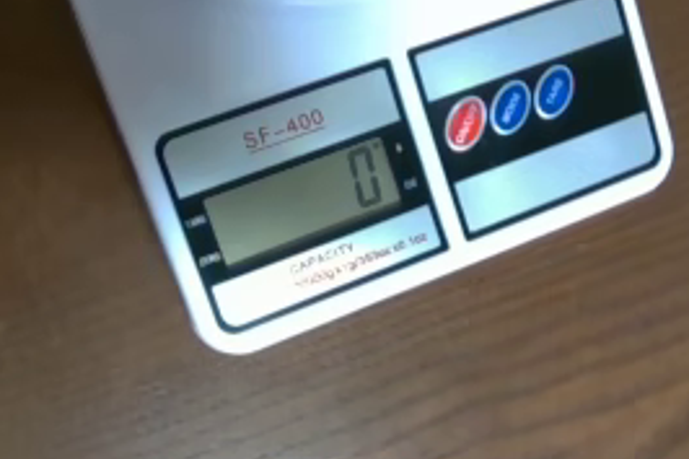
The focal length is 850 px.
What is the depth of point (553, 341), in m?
0.26
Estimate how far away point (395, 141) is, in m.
0.23
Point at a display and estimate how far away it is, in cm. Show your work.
Location: (335, 190)
Endpoints: (216, 233), (389, 170)
Size in the image = √((389 - 216)² + (233 - 170)²) = 184 px
Real size ≈ 5.0 cm
Depth = focal length × real size / size in the image = 850 × 5.0 / 184 = 23.1 cm
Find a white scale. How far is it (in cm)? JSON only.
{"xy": [387, 89], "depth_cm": 22.8}
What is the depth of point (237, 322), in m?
0.22
